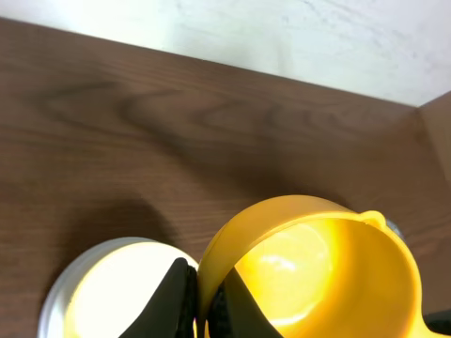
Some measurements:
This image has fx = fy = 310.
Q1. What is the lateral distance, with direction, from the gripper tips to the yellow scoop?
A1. right by 0.048 m

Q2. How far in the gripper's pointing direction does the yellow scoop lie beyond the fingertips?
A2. 0.024 m

